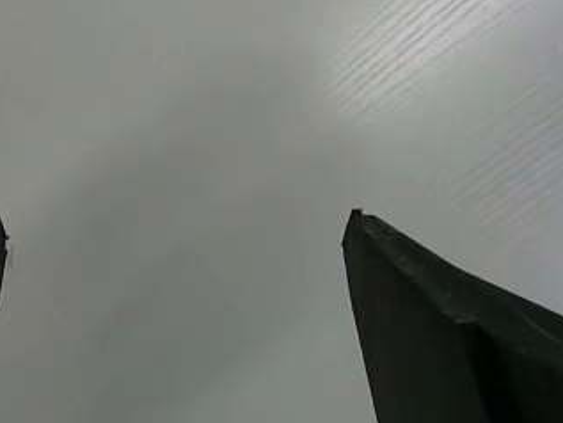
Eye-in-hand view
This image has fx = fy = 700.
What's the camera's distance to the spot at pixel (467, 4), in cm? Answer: ~35.5 centimeters
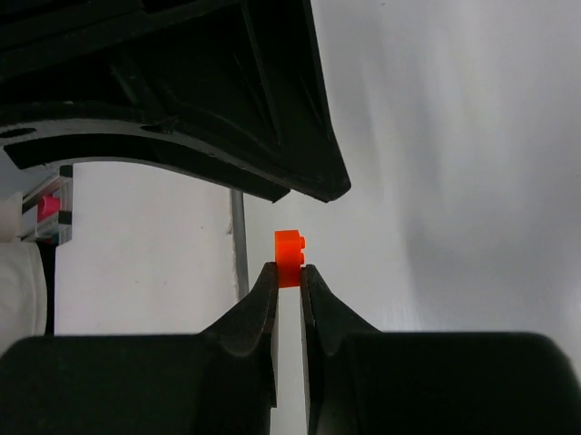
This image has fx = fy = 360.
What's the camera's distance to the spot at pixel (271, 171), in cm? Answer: ~12.6 centimeters
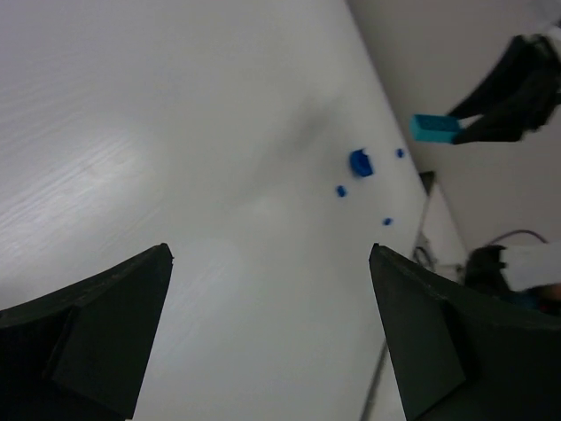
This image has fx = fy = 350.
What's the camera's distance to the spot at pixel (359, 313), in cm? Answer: ~52.5 centimeters
